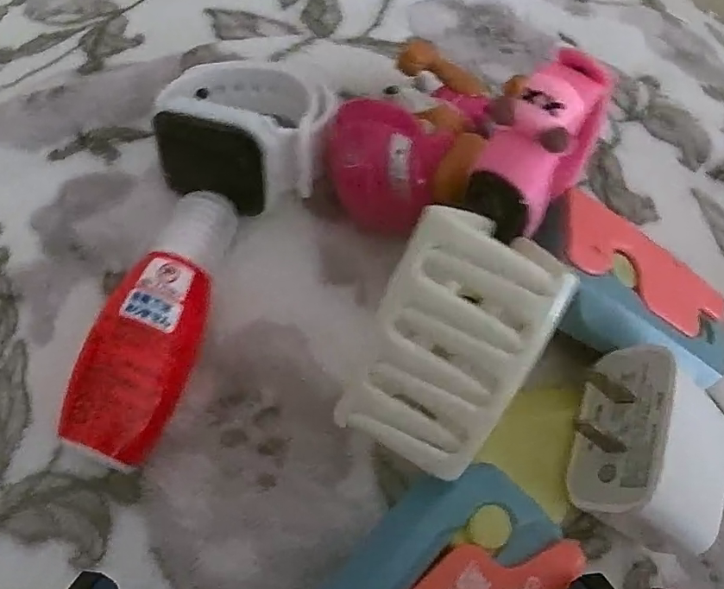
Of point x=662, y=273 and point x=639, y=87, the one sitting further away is point x=639, y=87.
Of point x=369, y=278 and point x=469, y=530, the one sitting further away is point x=369, y=278.
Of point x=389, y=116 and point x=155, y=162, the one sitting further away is point x=155, y=162.
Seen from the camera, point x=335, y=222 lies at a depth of 15.6 cm.
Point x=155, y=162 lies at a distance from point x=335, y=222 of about 6.2 cm.
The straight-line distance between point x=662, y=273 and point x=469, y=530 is 9.0 cm.
